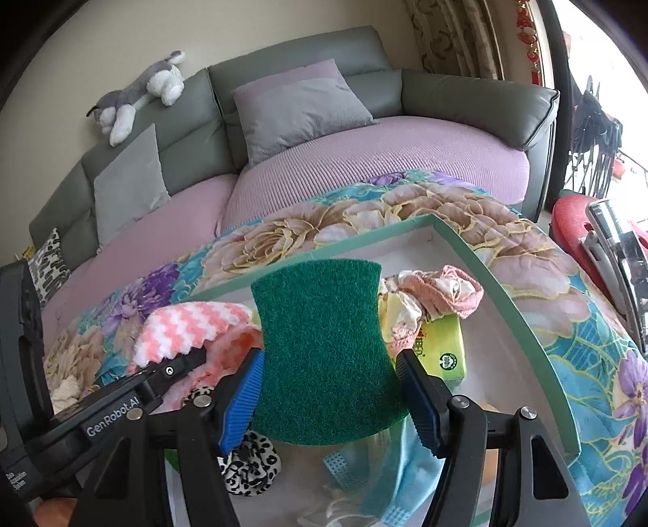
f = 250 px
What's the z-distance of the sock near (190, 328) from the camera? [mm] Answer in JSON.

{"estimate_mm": 147}

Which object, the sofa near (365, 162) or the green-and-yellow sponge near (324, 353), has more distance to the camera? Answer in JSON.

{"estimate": "sofa"}

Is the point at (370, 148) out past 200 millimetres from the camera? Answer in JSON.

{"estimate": true}

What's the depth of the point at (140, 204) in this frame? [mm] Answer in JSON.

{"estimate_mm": 652}

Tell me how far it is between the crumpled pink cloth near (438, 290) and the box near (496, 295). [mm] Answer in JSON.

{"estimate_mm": 58}

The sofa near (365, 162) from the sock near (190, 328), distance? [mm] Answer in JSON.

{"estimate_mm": 425}

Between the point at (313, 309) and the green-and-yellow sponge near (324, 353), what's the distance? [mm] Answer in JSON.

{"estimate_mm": 23}

